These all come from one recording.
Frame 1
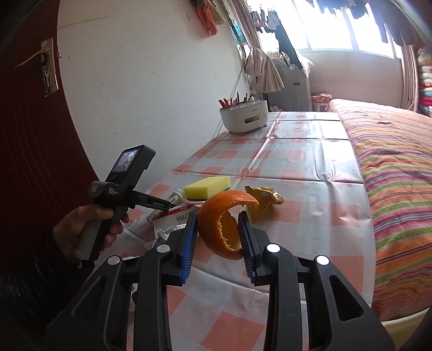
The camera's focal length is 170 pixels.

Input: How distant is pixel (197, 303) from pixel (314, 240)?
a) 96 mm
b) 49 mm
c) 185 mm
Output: c
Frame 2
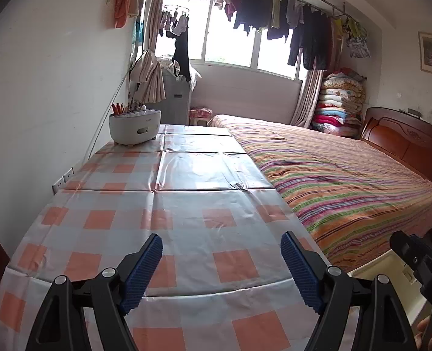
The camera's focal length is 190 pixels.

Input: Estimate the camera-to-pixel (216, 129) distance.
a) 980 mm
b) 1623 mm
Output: a
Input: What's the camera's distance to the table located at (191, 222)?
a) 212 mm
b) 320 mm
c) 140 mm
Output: b
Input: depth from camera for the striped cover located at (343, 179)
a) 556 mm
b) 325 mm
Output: a
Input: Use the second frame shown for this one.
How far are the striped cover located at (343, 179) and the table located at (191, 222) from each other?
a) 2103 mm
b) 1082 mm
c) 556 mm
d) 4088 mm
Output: c
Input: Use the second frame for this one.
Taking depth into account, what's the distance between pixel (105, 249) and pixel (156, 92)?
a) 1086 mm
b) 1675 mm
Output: b
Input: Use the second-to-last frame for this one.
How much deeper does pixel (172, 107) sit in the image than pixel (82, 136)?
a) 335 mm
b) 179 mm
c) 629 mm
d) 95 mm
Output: a
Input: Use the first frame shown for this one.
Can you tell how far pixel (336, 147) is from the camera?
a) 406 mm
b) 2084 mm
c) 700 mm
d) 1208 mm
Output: a
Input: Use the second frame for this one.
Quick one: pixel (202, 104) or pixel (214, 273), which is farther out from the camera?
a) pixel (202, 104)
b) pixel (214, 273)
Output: a
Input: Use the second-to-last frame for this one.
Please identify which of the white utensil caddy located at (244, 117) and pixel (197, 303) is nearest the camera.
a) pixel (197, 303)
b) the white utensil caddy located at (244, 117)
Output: a
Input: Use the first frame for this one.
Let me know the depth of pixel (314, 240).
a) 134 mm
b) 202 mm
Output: b
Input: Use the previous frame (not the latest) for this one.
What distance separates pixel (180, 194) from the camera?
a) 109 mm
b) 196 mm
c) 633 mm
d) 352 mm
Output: d
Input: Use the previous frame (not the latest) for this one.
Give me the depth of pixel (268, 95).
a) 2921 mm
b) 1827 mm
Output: b
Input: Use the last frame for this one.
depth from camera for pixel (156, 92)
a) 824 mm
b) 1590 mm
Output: b
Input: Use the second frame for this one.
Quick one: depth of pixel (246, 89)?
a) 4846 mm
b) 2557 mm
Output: b
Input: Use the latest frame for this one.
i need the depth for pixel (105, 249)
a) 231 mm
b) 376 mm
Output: a
